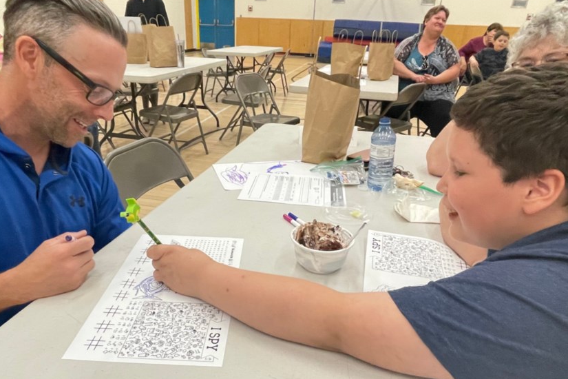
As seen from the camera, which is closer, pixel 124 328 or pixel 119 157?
pixel 124 328

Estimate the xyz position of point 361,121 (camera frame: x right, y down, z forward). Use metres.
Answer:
(0.67, -0.58, 3.43)

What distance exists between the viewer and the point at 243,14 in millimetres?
12577

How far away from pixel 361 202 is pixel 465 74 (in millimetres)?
5186

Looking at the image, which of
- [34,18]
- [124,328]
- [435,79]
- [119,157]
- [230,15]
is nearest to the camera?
[124,328]

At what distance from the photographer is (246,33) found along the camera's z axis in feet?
42.0

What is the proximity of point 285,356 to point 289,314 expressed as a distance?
0.07 m

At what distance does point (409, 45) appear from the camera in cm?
384

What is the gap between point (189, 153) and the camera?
4017 mm

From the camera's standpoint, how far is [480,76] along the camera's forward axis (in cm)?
433

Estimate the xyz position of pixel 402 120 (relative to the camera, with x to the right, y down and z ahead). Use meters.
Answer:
(1.09, -0.63, 3.66)

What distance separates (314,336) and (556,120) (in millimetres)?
493

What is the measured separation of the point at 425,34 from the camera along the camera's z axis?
147 inches

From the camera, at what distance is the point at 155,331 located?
69 centimetres

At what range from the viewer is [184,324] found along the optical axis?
0.71 metres

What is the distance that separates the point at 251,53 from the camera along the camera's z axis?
560 centimetres

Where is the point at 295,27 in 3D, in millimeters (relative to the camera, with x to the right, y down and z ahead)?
(354, -5039, 12358)

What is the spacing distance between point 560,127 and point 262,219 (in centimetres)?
72

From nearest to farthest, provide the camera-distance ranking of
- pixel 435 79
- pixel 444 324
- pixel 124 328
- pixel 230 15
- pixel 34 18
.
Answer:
pixel 444 324 → pixel 124 328 → pixel 34 18 → pixel 435 79 → pixel 230 15

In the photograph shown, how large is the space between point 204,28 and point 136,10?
769 centimetres

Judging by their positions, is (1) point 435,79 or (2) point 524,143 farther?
(1) point 435,79

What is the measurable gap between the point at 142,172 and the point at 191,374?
104cm

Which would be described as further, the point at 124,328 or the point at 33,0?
the point at 33,0
